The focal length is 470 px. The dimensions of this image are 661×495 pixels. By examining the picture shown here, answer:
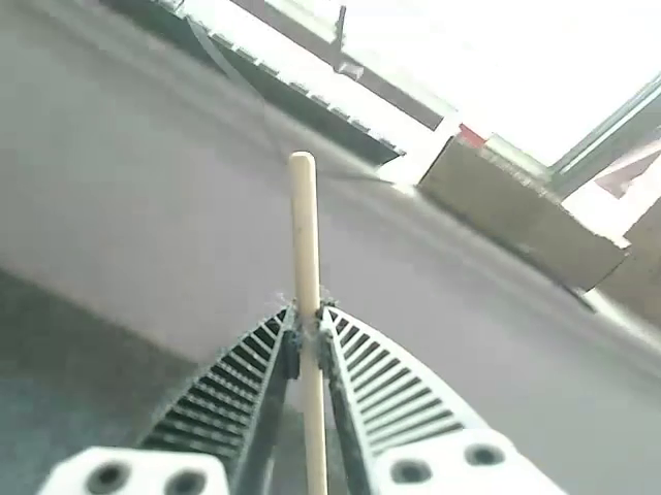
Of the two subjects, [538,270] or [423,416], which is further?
[538,270]

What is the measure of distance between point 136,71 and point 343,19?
13.56 inches

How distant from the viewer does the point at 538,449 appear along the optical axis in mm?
515

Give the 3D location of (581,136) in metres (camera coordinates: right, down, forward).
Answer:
(0.402, -0.179, 0.749)

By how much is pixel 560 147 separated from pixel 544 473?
50.0 cm

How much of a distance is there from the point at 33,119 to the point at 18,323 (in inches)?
7.25

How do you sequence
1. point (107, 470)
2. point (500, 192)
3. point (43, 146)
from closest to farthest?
point (107, 470)
point (500, 192)
point (43, 146)

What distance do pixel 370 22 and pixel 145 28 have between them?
0.413 meters

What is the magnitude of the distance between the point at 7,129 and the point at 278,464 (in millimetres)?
398

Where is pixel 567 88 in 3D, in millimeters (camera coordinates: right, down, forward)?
(358, -242, 707)

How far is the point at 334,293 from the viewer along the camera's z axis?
1.526 feet

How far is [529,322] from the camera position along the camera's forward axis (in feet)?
1.519

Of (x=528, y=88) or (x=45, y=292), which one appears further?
(x=528, y=88)

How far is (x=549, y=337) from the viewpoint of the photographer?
46.7 cm

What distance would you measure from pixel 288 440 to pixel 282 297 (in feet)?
0.490

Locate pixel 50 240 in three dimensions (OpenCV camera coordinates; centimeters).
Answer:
(-27.3, -0.7, 45.6)

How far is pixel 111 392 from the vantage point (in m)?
0.416

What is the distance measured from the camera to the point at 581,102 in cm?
71.7

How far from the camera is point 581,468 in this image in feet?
1.709

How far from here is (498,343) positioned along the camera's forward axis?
0.474 meters

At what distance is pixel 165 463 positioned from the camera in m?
0.071

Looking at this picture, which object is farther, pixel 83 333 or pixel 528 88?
pixel 528 88

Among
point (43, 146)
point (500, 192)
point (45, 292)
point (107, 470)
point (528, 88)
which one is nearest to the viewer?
point (107, 470)
